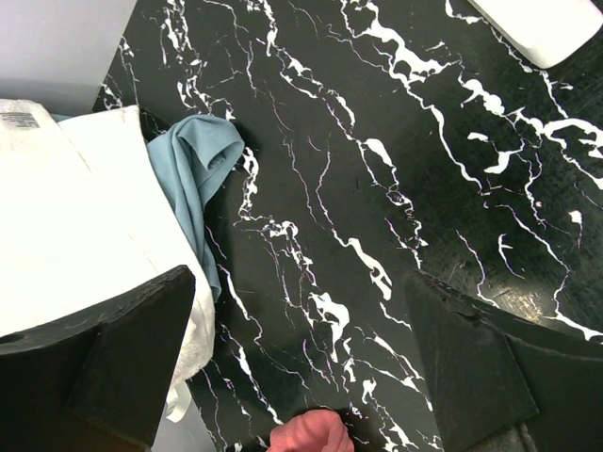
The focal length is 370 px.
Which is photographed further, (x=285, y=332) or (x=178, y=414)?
(x=178, y=414)

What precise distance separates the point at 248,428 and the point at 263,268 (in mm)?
170

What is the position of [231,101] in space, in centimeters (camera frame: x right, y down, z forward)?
(-6.6, -11.9, 34.0)

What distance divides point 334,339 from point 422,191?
0.136m

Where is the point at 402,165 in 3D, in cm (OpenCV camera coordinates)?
(6.7, -4.3, 24.8)

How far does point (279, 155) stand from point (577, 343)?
10.32 inches

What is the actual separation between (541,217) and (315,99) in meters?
0.176

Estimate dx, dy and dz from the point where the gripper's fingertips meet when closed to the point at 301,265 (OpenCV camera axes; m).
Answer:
(0.001, 0.010, 0.158)

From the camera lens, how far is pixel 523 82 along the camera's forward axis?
0.662ft

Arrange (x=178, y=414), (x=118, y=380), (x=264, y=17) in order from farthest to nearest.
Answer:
(x=178, y=414) > (x=264, y=17) > (x=118, y=380)

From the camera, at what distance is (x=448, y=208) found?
0.761 ft

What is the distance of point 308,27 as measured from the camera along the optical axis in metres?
0.282

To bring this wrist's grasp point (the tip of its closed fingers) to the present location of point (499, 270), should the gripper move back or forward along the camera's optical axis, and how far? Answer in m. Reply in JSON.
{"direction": "forward", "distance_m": 0.069}

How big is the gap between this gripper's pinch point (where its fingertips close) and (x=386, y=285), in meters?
0.131

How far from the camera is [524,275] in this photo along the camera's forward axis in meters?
0.210

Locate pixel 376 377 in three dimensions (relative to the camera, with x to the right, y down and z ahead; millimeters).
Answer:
(55, 111, 275)

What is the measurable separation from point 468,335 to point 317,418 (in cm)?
24.6

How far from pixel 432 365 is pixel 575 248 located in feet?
0.435

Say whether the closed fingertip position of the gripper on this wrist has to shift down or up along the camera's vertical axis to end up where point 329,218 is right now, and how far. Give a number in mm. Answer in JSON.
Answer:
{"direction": "up", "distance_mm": 28}

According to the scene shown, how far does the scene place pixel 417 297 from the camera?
135 millimetres

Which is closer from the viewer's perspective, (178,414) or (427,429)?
(427,429)

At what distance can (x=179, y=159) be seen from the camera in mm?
342

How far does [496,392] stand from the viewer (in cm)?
8.1

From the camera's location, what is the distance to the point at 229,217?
0.357 m

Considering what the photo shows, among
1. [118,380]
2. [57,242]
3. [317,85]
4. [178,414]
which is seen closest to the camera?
[118,380]

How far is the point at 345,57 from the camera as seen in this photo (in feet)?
0.873

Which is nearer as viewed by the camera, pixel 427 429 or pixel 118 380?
pixel 118 380
